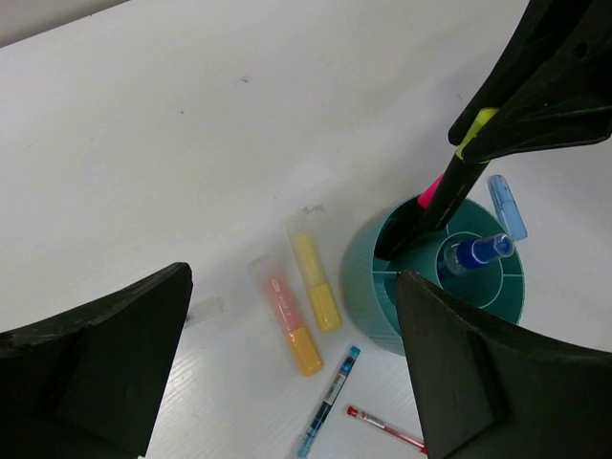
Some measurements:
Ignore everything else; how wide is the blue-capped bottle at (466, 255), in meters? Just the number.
0.02
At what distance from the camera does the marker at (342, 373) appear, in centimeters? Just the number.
37
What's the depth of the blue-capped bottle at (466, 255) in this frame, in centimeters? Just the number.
29
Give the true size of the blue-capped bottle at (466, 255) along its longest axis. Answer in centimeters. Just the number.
6
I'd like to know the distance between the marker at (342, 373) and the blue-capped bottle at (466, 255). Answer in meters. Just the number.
0.17
